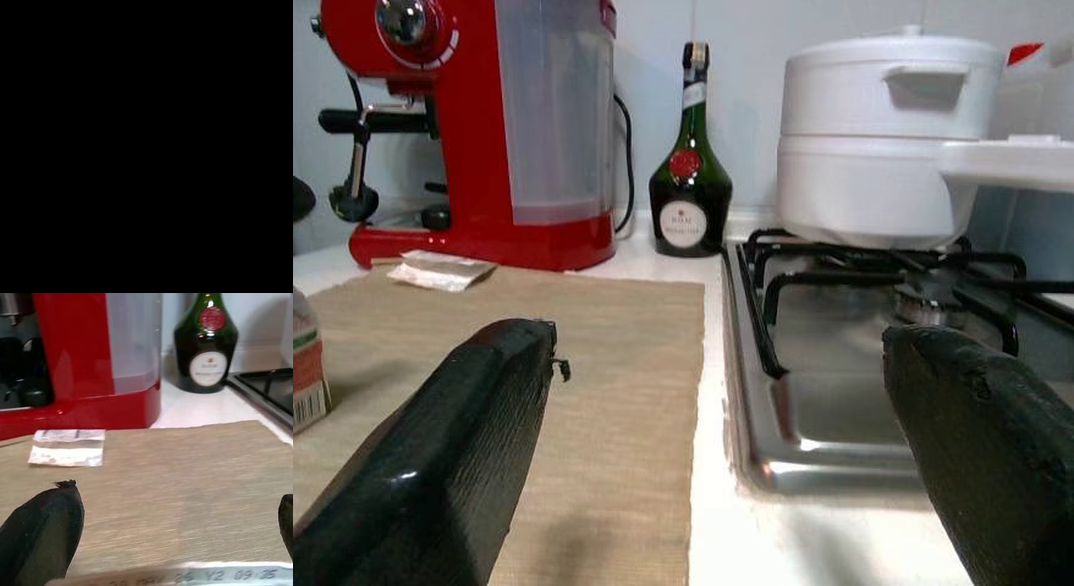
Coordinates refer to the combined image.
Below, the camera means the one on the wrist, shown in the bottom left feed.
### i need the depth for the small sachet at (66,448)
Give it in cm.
32.5 centimeters

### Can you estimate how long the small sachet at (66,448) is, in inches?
2.9 inches

